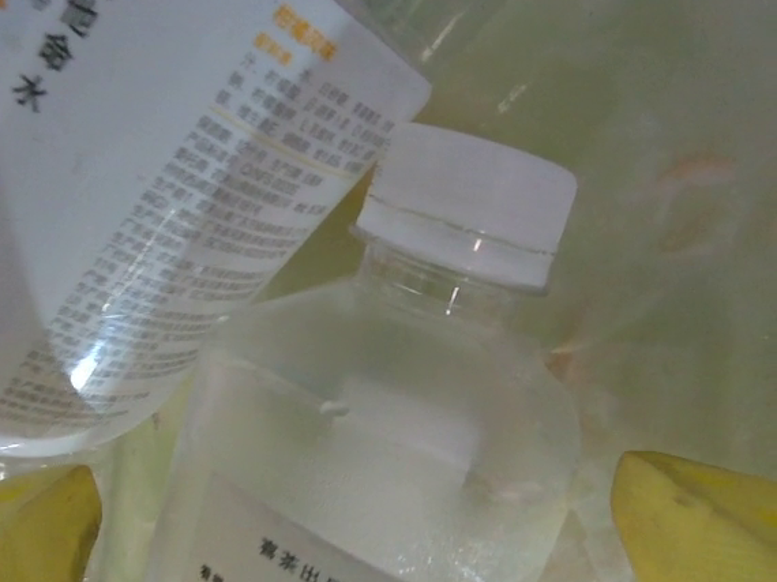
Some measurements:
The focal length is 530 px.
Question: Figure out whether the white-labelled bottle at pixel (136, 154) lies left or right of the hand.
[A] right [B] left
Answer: B

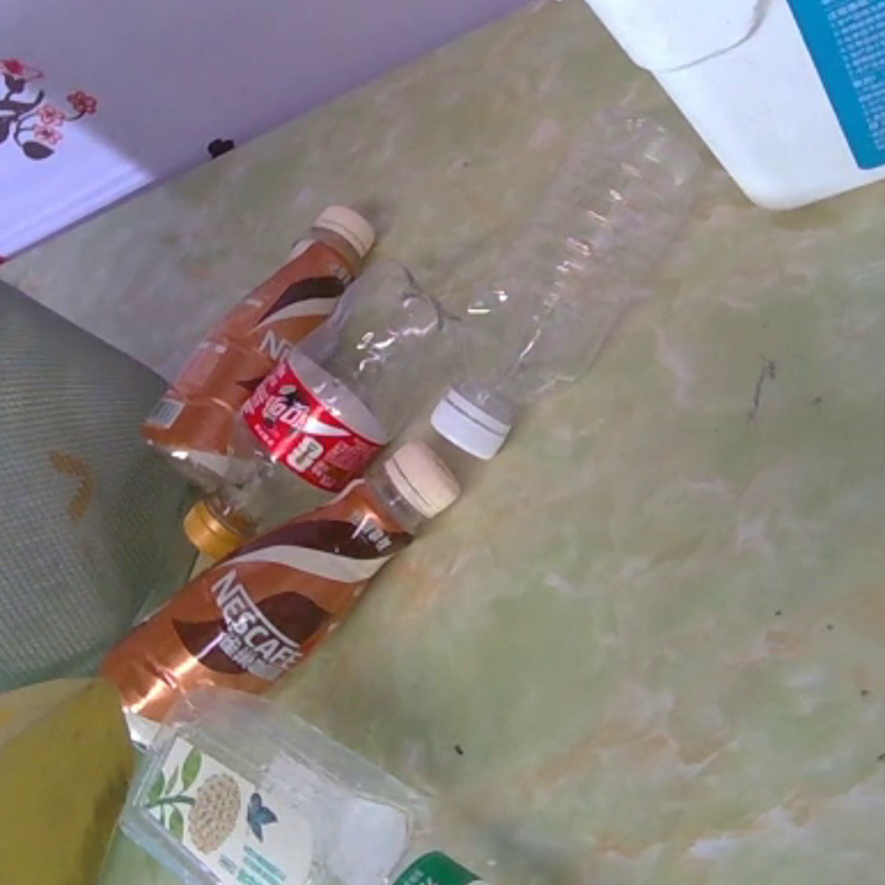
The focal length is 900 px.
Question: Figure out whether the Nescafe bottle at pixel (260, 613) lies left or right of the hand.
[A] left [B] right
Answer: A

